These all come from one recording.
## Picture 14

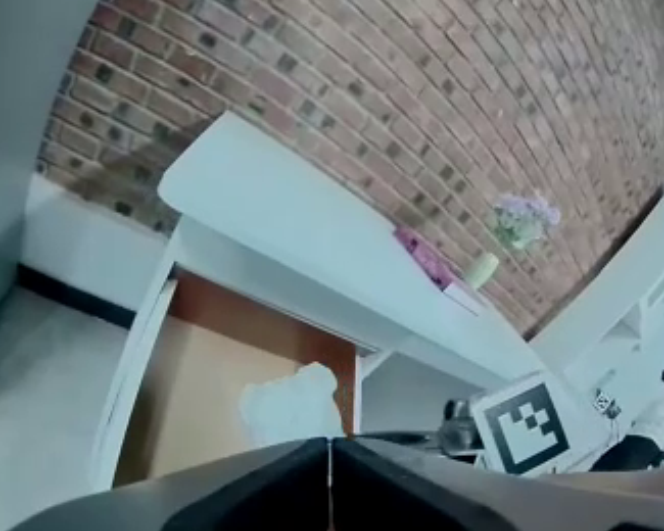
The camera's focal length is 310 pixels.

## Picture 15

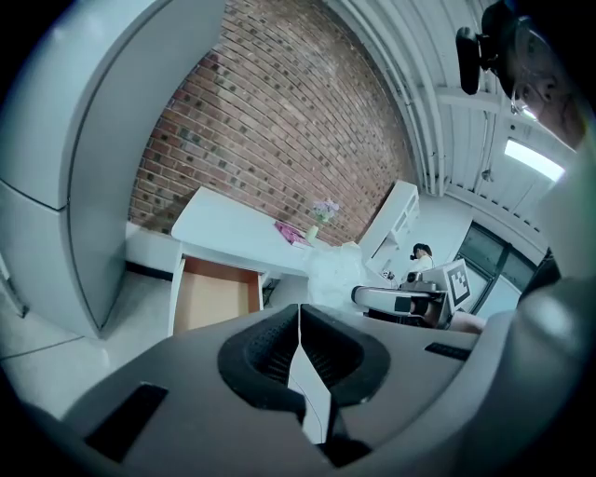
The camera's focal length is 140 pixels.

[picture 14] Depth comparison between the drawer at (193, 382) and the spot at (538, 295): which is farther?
spot at (538, 295)

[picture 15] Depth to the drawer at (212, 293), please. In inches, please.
19.3

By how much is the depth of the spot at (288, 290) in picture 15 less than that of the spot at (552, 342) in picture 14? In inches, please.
8.2

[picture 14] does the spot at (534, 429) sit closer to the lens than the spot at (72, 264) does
Yes.

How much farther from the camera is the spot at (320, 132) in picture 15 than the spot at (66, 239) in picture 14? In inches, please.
7.3

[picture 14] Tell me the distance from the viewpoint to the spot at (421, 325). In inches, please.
14.2

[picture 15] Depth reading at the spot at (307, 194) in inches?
46.5

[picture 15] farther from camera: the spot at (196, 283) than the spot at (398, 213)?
No.

